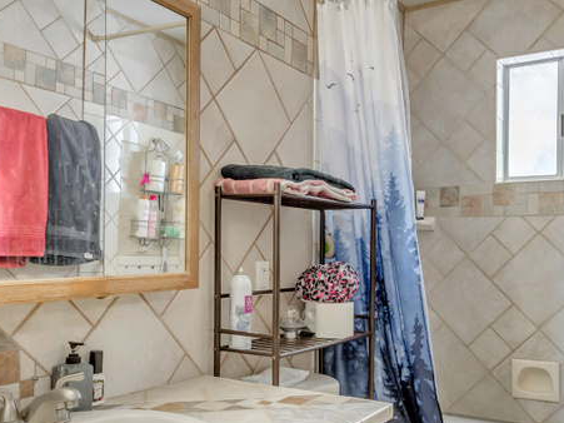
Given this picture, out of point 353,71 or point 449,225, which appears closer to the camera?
point 353,71

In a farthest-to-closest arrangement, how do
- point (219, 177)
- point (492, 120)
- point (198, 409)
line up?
point (492, 120), point (219, 177), point (198, 409)

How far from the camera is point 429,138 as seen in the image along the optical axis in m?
2.79

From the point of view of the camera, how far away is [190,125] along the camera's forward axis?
1540 mm

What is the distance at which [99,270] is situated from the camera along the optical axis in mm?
1288

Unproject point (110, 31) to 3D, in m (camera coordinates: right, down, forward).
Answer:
(-0.38, -0.40, 1.36)

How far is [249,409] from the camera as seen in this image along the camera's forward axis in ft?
4.10

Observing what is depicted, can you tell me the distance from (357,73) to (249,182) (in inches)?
28.5

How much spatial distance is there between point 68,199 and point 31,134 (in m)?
0.15

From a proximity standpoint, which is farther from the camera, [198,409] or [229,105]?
[229,105]

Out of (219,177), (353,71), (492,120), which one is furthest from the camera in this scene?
(492,120)

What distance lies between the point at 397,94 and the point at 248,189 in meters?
0.76

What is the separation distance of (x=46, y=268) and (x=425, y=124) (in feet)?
6.78

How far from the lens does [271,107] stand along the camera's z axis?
1.95m

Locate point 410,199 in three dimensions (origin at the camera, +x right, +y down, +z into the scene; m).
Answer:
(0.46, -0.04, 2.04)

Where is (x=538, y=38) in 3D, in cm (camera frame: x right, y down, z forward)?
(113, -75, 256)

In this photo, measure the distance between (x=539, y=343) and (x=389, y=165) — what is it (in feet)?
3.64

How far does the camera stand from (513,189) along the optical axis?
2.55 metres

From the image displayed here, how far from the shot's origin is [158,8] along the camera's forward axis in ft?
4.84

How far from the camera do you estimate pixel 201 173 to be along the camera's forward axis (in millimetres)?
1653

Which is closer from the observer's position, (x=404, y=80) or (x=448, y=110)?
(x=404, y=80)

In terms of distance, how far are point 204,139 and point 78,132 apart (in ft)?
1.47

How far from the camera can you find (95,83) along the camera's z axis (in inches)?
52.0
